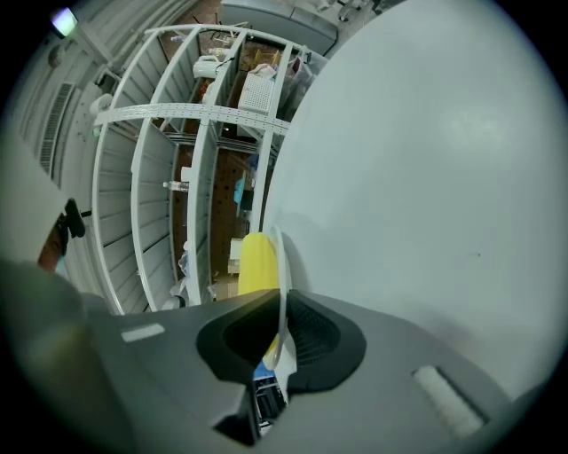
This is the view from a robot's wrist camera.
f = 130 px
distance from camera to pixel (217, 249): 141.2 centimetres
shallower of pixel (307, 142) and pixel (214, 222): pixel (307, 142)
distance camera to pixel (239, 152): 125.5 centimetres
